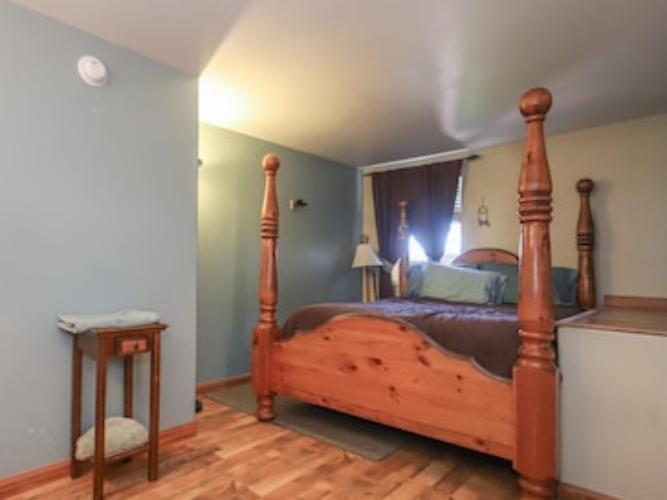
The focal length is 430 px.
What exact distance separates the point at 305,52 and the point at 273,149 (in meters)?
1.63

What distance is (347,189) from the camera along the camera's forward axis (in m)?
4.72

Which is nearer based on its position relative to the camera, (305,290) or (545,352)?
(545,352)

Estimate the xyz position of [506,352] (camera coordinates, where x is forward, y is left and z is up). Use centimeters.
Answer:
(202, -74, -46)

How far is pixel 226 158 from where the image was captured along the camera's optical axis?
3.36m

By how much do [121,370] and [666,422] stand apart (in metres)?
2.30

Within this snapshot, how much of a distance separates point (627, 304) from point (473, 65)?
221cm

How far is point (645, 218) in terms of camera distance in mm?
3493

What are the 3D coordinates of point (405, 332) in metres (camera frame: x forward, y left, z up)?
(2.22, -0.33, -0.42)

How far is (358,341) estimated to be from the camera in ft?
7.83

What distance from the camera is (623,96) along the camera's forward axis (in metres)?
3.06

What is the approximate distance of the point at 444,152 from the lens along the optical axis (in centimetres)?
430

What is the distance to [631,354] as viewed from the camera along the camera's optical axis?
6.16 ft

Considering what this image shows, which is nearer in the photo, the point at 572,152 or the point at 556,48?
the point at 556,48

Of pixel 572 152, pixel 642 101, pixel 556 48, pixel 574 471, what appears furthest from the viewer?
pixel 572 152

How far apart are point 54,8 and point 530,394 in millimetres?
2564

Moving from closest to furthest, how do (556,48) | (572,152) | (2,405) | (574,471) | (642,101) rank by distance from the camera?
(2,405) < (574,471) < (556,48) < (642,101) < (572,152)

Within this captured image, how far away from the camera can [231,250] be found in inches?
135

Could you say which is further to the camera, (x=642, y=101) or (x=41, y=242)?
(x=642, y=101)

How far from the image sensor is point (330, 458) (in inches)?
84.6

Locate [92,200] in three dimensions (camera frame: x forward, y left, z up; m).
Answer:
(1.89, 1.17, 0.24)

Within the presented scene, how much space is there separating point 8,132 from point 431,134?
3.03 m

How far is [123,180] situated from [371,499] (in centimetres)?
187
